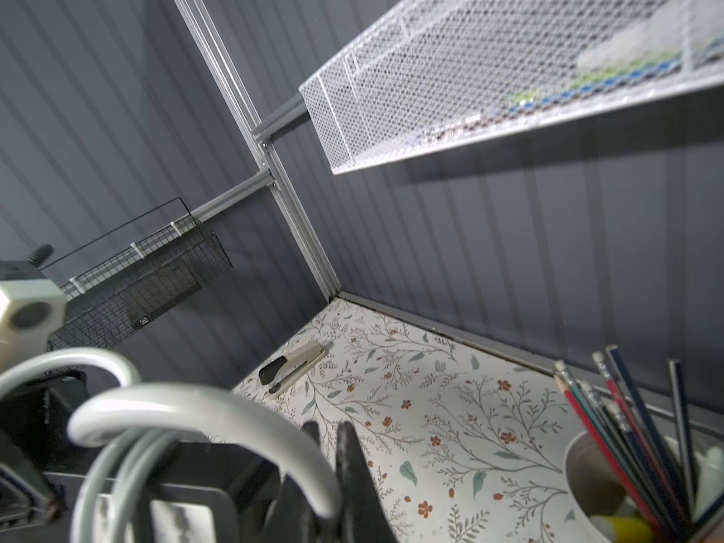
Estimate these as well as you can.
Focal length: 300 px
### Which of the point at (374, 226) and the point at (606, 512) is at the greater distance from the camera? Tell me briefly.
Probably the point at (374, 226).

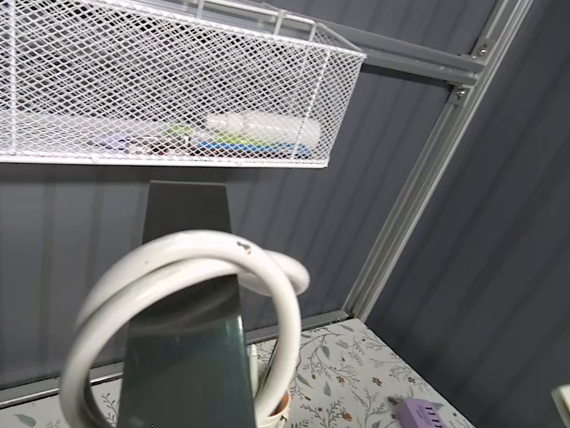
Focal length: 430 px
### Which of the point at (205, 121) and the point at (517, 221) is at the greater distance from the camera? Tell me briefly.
Probably the point at (517, 221).

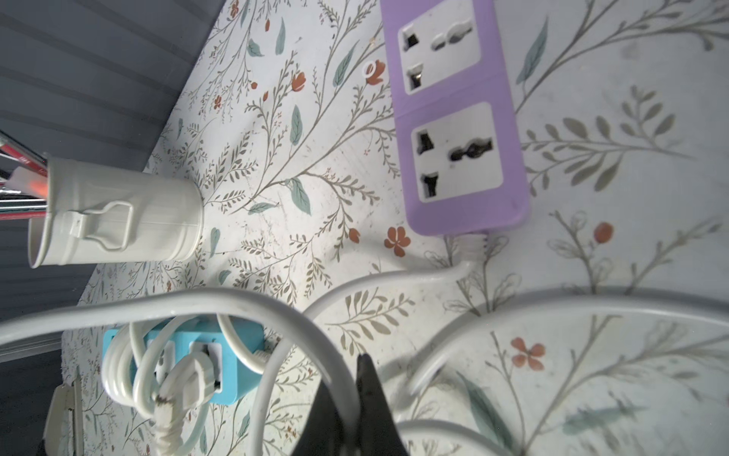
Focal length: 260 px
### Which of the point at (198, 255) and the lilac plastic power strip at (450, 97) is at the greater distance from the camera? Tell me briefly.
Probably the point at (198, 255).

